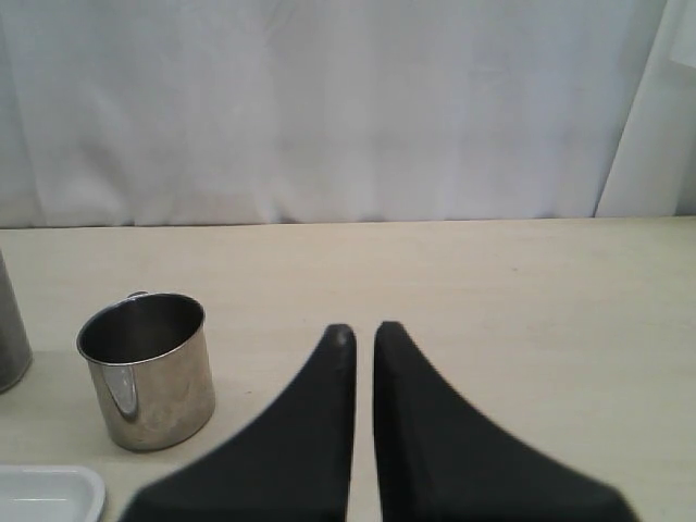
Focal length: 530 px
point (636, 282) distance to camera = 57.8 cm
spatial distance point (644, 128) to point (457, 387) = 45.3 cm
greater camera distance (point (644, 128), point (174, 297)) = point (644, 128)
